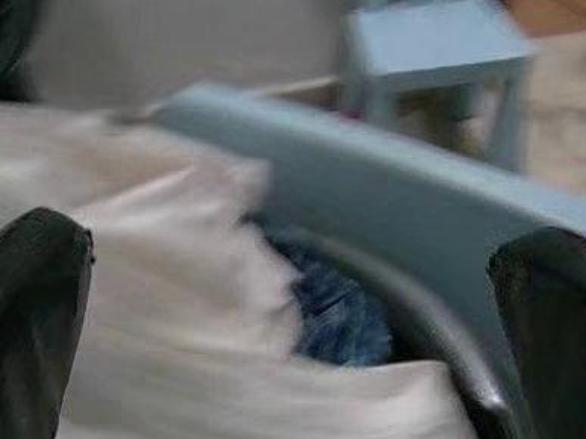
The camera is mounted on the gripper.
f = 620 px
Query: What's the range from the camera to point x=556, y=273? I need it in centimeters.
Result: 8.6 cm.
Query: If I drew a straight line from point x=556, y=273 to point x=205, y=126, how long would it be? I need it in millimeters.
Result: 345 mm.
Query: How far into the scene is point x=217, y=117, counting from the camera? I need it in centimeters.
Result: 40.8 cm.
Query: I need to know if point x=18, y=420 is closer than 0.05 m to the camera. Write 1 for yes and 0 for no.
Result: 0
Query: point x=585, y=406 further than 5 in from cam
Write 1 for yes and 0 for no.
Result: 0
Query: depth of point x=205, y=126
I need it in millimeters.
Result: 410 mm.
